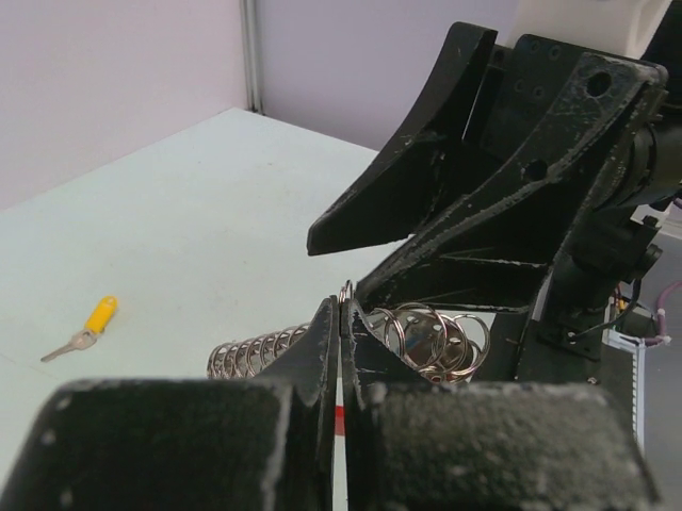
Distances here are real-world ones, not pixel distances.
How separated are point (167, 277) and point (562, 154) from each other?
0.50 metres

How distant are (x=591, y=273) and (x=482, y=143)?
0.38 meters

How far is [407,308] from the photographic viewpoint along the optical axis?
0.16 metres

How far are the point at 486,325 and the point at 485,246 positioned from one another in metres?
0.39

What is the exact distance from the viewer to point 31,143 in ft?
2.02

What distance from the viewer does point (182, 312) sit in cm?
49.1

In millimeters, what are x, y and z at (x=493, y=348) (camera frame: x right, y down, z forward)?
(178, 108, 497)

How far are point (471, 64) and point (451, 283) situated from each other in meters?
0.10

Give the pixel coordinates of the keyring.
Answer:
(421,335)

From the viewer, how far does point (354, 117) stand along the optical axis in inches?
36.03

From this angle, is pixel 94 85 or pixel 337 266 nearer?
pixel 337 266

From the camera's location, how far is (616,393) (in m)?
0.45

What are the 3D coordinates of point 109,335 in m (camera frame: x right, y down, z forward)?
(-0.261, 0.086, 0.457)

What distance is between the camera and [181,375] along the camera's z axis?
0.43 meters

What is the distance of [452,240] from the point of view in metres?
0.16

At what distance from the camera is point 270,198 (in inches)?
27.17

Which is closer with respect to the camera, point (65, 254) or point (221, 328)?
point (221, 328)
